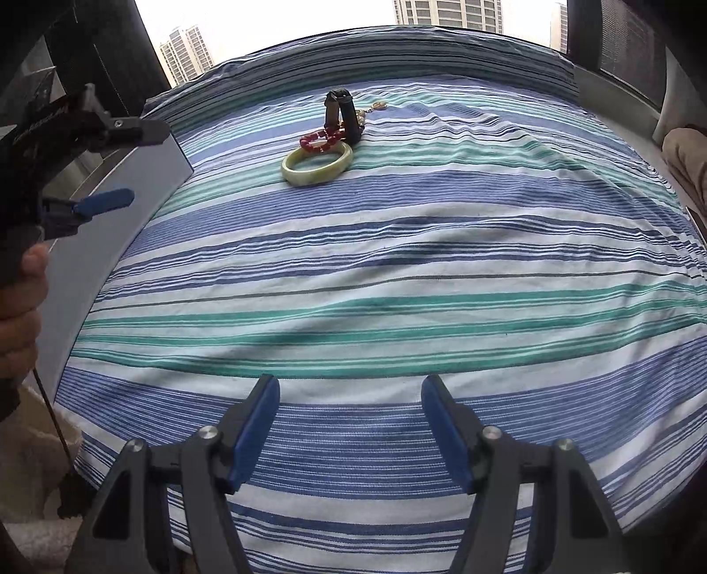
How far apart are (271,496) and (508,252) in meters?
0.22

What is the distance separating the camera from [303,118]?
1.187 feet

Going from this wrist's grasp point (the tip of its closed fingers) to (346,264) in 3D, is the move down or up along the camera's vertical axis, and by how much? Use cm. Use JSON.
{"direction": "up", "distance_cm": 6.5}

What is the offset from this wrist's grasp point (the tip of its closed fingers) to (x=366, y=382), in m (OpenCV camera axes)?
(0.009, 0.006, 0.016)

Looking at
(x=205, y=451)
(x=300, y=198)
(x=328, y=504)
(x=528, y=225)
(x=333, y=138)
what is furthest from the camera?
(x=333, y=138)

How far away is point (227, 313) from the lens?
0.19m

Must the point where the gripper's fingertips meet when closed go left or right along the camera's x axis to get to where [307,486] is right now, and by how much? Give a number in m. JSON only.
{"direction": "left", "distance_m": 0.023}

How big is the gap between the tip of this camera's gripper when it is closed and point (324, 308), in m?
0.06

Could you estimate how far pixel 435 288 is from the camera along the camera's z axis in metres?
0.17

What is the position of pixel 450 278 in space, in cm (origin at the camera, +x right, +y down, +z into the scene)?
(6.6, -1.7, 16.8)

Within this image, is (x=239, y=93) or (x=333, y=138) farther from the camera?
(x=239, y=93)

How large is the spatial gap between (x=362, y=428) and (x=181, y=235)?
26.8 centimetres

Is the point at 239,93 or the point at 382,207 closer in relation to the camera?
the point at 382,207

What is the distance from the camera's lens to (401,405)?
0.443 feet

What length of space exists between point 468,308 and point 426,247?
5.2 centimetres

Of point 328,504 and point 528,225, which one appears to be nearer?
point 328,504

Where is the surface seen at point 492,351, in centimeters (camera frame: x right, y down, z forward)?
(8.2, 2.7, 13.9)

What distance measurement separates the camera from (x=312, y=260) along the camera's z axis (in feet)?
0.64

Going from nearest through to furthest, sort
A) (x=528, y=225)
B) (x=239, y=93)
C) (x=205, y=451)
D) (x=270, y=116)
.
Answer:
1. (x=205, y=451)
2. (x=528, y=225)
3. (x=270, y=116)
4. (x=239, y=93)

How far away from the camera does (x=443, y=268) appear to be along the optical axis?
0.17m

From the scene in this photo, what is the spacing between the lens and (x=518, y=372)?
130 millimetres

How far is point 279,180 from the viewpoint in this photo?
264mm

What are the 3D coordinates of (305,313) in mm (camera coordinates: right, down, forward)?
(-28, 6, 172)

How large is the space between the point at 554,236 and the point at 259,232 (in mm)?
252

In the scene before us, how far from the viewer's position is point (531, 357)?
13.2 cm

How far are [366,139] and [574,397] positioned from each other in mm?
322

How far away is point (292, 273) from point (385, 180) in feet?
0.41
